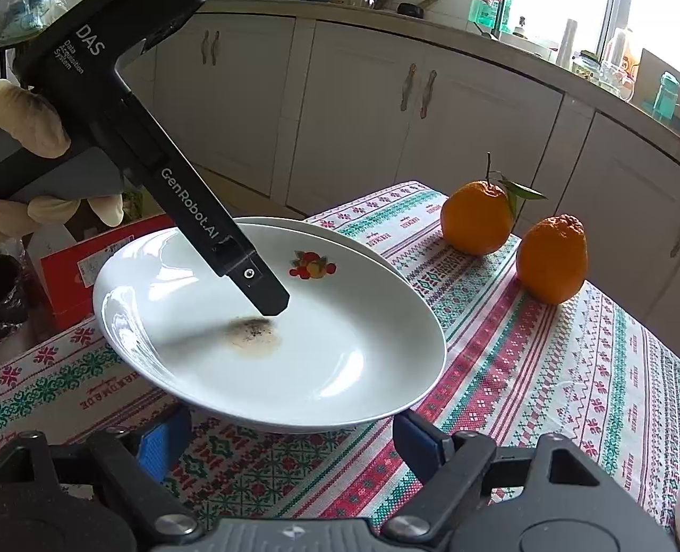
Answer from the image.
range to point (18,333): 59.2cm.
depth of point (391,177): 115.9cm.
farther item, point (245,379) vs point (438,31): Point (438,31).
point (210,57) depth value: 131.1cm.
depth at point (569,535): 4.7cm.
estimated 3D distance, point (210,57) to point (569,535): 163.7cm.
